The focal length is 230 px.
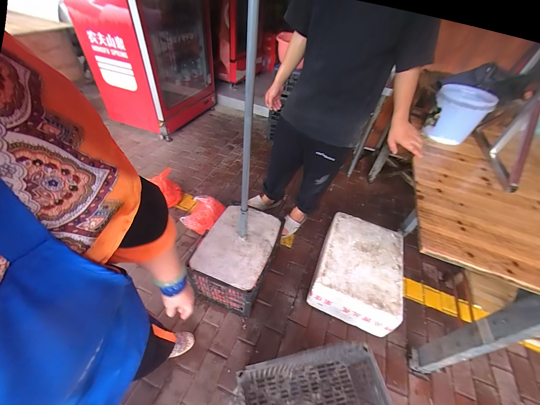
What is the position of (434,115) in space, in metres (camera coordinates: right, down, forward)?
(0.668, -0.355, 0.943)

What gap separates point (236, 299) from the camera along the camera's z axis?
1150mm

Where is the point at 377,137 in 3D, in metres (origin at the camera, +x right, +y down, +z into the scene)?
(1.041, -0.635, 2.248)

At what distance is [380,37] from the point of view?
0.632 m

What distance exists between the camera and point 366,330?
1193mm

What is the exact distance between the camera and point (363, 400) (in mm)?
969

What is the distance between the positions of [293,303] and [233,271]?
457mm

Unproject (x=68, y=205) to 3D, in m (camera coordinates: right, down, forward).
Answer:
(-0.141, 0.002, 0.163)

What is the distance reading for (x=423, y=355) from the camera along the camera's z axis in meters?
1.023

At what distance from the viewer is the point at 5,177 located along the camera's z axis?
13.3 cm

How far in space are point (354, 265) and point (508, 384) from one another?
0.913m

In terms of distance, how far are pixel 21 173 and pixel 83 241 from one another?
0.062 meters

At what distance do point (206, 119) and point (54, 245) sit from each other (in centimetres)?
281.2

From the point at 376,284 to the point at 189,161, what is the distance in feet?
5.986

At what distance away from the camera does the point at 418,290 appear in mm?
1395

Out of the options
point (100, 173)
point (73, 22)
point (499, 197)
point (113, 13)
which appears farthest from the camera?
point (73, 22)

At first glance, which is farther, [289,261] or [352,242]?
[289,261]

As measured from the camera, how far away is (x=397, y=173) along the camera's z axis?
6.644ft

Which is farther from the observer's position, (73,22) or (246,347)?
(73,22)

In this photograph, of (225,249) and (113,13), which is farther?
(113,13)

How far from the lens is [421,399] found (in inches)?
41.54

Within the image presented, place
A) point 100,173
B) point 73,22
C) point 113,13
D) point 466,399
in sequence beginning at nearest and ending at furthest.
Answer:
point 100,173 → point 466,399 → point 113,13 → point 73,22

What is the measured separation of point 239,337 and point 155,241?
3.245 ft
